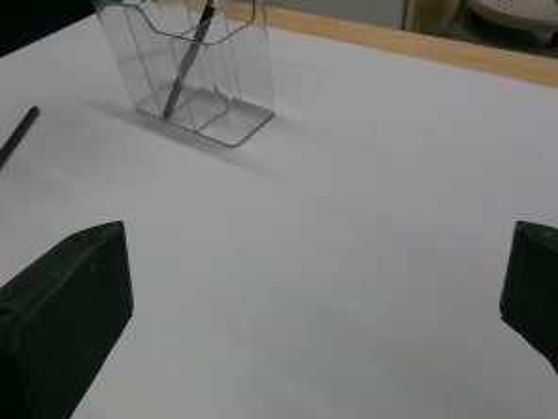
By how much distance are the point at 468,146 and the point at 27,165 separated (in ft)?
1.152

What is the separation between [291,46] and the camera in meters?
0.442

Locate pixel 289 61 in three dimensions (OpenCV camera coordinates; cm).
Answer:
(1.0, -15.2, 42.0)

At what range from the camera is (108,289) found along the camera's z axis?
3.10 inches

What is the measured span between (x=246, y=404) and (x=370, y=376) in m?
0.060

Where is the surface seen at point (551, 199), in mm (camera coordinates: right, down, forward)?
(175, -7, 262)

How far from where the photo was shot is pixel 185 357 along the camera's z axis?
210mm

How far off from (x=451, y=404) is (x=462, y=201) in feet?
0.435

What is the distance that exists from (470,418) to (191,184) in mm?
222

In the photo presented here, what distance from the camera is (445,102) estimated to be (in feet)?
1.134

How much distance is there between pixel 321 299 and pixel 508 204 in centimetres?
13.9

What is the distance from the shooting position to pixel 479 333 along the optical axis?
8.08 inches

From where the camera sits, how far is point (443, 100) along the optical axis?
34.7cm

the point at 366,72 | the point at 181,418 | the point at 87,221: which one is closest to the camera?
the point at 181,418

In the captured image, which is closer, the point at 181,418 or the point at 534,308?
the point at 534,308

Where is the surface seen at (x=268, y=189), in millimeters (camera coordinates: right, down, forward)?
(-7, -14, 291)

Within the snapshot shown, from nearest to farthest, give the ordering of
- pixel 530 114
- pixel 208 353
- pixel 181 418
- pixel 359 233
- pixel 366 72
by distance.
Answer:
pixel 181 418, pixel 208 353, pixel 359 233, pixel 530 114, pixel 366 72

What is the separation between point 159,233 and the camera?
0.890 feet

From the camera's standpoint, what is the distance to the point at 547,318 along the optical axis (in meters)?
0.081

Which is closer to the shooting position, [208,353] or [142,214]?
[208,353]

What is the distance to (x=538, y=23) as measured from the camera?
1532mm

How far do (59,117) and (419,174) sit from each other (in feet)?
1.070
